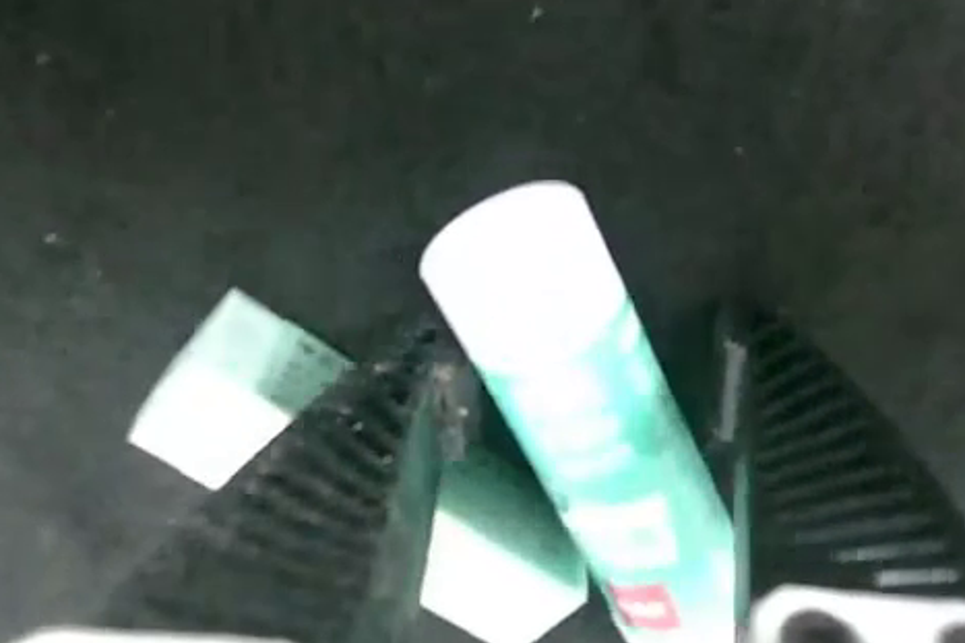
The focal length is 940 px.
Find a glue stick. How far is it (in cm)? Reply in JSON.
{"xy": [519, 271], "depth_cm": 10.7}
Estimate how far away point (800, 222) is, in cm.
11.6
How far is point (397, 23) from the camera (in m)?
0.10
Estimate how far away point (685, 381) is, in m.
0.13
